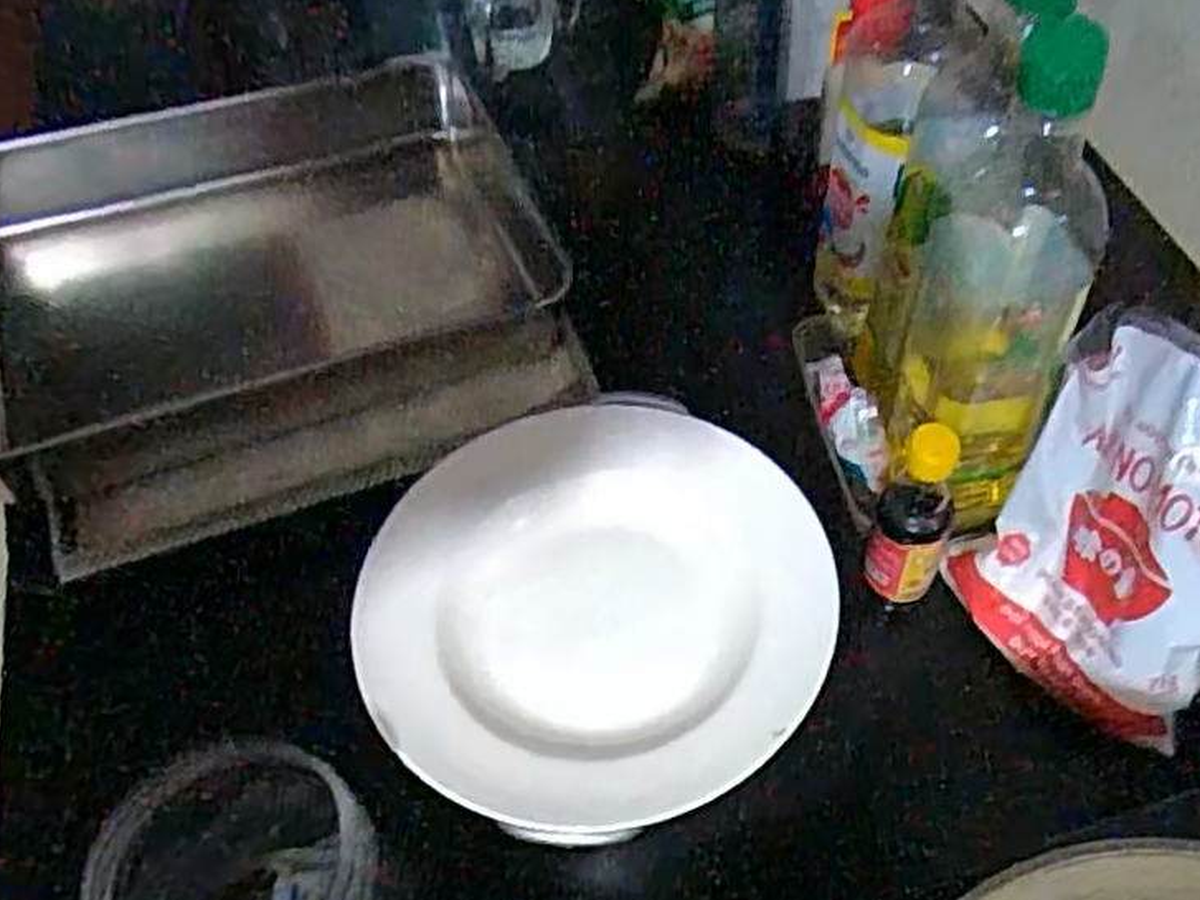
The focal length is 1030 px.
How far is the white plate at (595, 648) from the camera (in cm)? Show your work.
Edge pixels: (348, 620), (841, 620)
Actual size ≈ 23.0 cm
Size in the image = 841 - 348 = 493 px
Depth = focal length · actual size / size in the image = 1030 · 23.0 / 493 = 48.1 cm
